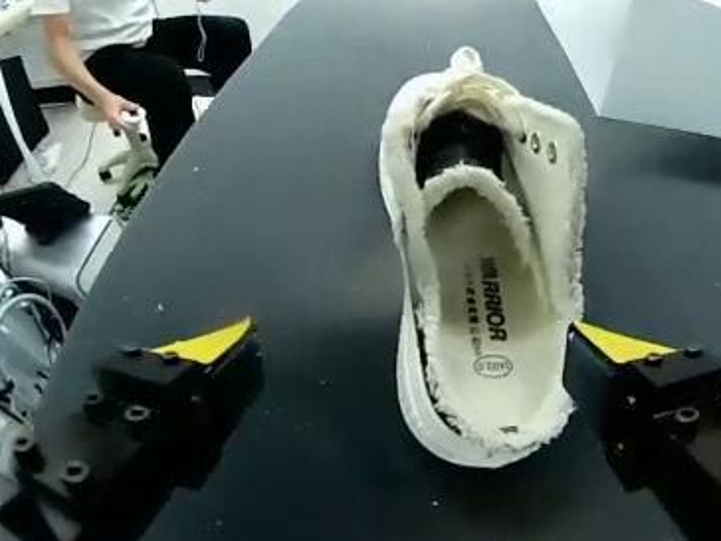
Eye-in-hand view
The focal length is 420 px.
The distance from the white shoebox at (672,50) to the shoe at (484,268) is 11.3 inches.
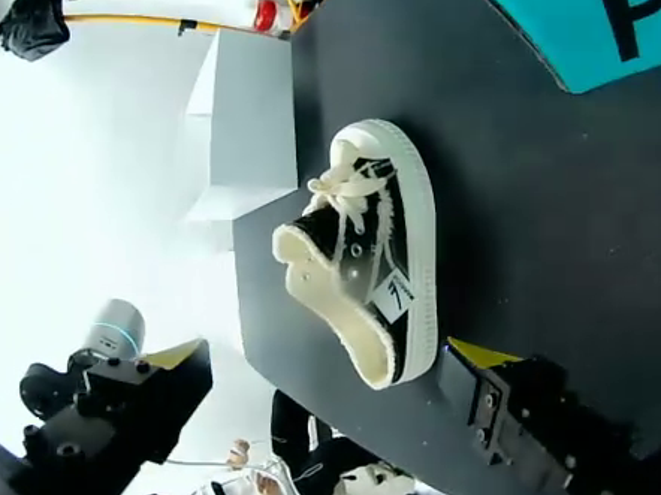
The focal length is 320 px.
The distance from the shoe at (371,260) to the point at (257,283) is 18.2 inches.
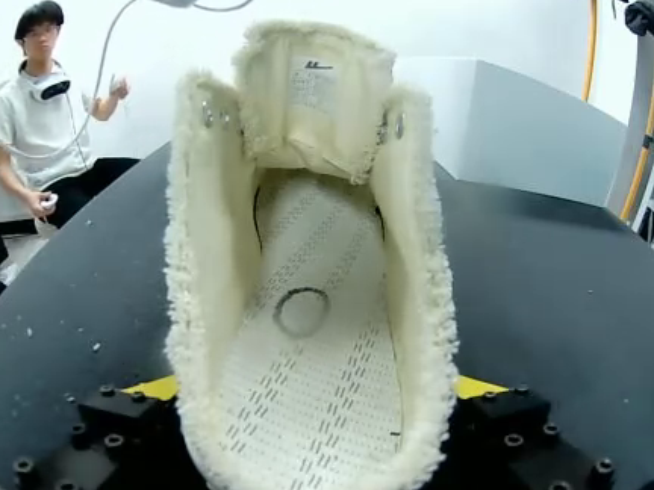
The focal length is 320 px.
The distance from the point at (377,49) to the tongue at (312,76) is 1.5 inches.
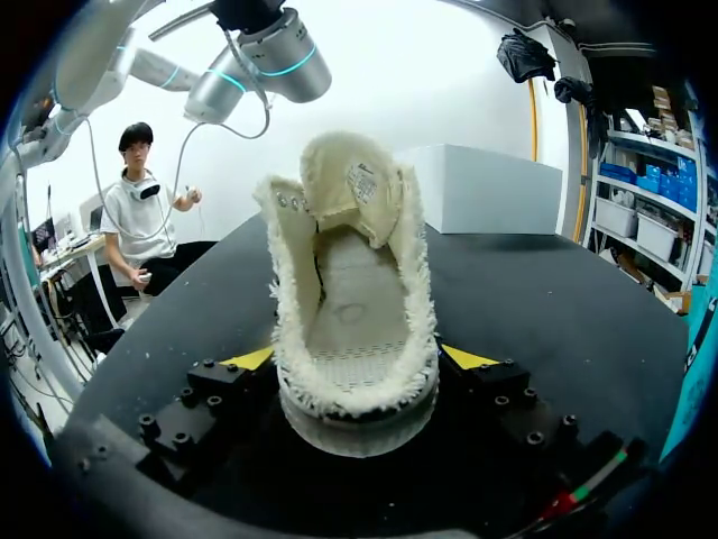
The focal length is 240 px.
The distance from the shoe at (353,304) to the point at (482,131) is 53.8 inches.
